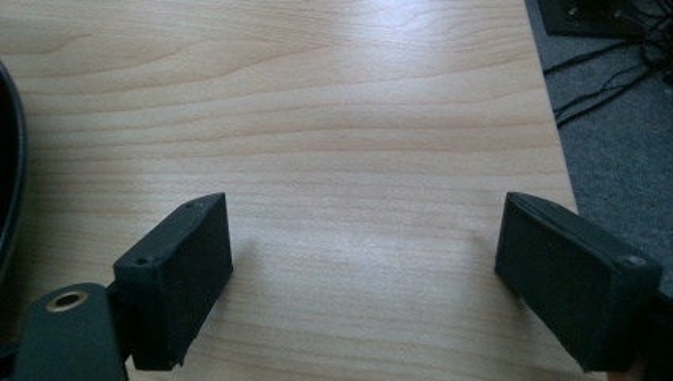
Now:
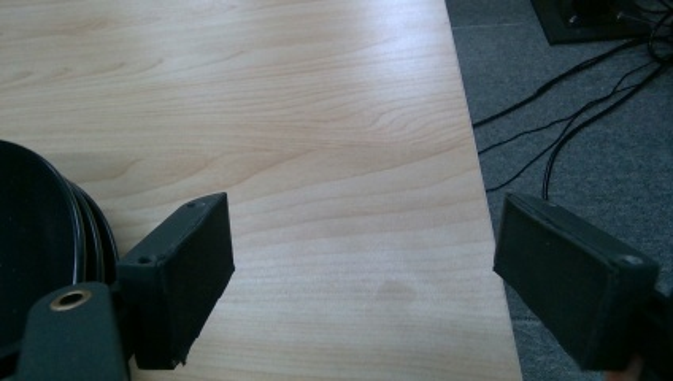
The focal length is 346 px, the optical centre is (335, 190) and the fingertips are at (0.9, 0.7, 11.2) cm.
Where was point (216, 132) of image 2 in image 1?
[197, 13]
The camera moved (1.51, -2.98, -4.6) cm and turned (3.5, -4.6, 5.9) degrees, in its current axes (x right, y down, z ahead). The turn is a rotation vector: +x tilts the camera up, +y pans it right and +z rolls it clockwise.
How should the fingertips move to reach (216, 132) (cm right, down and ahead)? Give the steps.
Match in image 1: (197, 13)
Lens distortion: small
Without the rotation = (197, 13) rotated by (-3.5, 4.6, -5.9) degrees = (216, 56)
Shift in y = 56 - 132 = -76 px
Pixels from centre = 56 - 190 = -134 px
Depth = (focal length * move down - pixels from centre * move ahead) / shift = (346 * (-2.98) - (-134) * (-4.6)) / (-76) = (-1031.08 - 616.4) / (-76) = -1647.48 / (-76) = 21.7 cm
Right of the camera = (x - centre x) * depth / focal length = (216 - 335) * 21.7 / 346 = -7.5 cm
Down from the camera = (y - centre y) * depth / focal length = (132 - 190) * 21.7 / 346 = -3.6 cm
From the fingertips = (right, down, depth) - fingertips = (-7.5, -3.6, 21.7) - (0.9, 0.7, 11.2) = (-8.4, -4.3, 10.5) cm
If I closed now, would that point be between the fingertips? no
